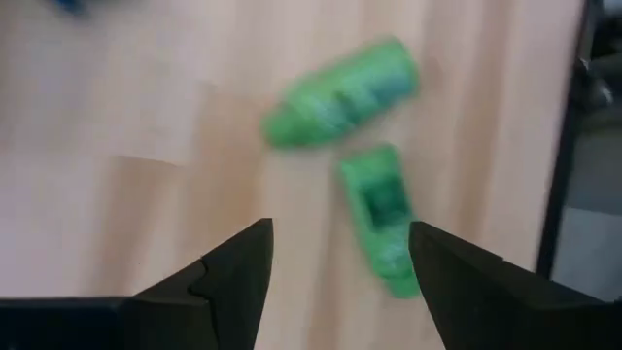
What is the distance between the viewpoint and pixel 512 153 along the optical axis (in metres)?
0.248

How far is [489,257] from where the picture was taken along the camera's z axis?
0.251 feet

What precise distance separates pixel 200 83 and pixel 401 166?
0.141 metres

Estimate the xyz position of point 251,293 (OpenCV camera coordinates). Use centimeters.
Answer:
(-1.6, 3.0, 8.1)

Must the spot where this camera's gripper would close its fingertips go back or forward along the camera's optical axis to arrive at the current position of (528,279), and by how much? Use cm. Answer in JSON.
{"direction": "back", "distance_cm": 4.4}

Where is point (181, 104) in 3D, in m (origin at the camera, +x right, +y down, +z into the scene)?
(-0.075, -0.042, 0.179)

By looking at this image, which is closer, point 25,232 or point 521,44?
point 25,232

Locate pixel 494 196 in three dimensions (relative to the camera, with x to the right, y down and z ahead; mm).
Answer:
(142, 15, 246)

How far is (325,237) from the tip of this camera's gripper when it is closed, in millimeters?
101

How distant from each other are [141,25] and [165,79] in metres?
0.030

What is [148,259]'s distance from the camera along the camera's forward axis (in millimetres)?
179

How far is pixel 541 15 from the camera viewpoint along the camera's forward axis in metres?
0.248

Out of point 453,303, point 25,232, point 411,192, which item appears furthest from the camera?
point 411,192

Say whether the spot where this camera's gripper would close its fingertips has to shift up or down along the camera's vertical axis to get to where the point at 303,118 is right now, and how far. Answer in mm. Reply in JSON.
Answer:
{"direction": "up", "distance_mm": 53}

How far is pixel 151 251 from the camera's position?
179mm

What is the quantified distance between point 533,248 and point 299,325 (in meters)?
0.204

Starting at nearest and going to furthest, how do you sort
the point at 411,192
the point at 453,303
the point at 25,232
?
the point at 453,303
the point at 25,232
the point at 411,192

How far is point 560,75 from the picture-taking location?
25.7 centimetres

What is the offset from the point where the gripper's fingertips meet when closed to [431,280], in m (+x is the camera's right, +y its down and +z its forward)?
(0.024, 0.011, -0.019)

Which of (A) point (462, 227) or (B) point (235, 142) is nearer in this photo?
(B) point (235, 142)

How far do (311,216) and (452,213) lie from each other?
0.110 m

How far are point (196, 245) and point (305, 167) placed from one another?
81 millimetres

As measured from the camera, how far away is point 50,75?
0.160 metres

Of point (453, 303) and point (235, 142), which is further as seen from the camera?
point (235, 142)

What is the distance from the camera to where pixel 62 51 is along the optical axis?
161 mm

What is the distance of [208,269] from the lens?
6.9 cm

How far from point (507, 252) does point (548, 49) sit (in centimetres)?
16.8
